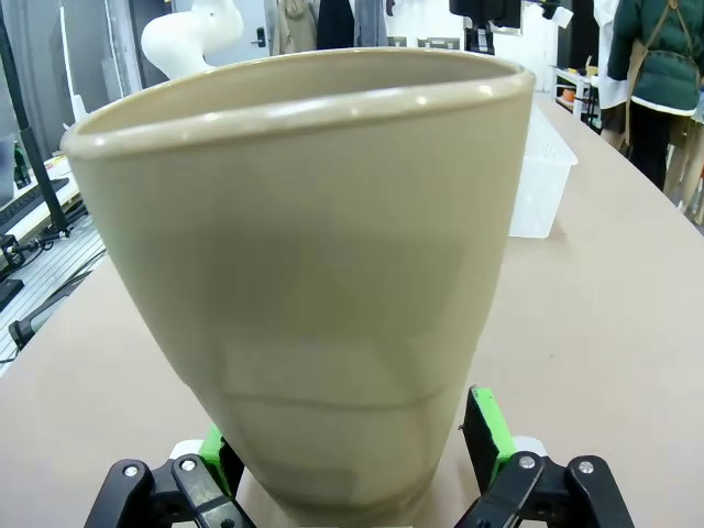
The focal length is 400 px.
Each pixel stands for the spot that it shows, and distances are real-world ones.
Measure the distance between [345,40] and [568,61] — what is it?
2.153 meters

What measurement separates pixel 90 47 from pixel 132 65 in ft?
3.296

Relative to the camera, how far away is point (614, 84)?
1.500 metres

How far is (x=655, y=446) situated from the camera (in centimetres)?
14.7

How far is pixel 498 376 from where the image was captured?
198 mm

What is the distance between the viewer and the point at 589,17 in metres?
2.750

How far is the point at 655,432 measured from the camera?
15.2cm

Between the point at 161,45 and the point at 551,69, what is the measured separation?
3.748m

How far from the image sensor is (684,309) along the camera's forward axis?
218mm

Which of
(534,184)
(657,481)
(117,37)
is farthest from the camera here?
(117,37)

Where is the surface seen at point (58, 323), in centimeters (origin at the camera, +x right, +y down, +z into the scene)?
(-23.7, 3.6, 25.8)

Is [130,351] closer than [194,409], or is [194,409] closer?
[194,409]

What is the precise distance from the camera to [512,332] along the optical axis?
22.3 cm

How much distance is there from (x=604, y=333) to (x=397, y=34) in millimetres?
3699

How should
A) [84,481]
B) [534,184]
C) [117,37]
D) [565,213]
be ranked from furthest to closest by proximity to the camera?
[117,37]
[565,213]
[534,184]
[84,481]

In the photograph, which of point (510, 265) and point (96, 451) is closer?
point (96, 451)

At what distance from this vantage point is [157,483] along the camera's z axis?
8.3 centimetres

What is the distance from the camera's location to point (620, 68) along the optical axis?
137.5cm

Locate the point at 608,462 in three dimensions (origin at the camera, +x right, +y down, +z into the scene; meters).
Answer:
(0.120, 0.086, 0.147)

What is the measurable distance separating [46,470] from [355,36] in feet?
12.433

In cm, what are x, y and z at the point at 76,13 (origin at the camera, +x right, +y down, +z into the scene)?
(-216.2, -206.7, 203.3)

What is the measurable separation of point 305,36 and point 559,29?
7.940ft

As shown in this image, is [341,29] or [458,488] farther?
[341,29]
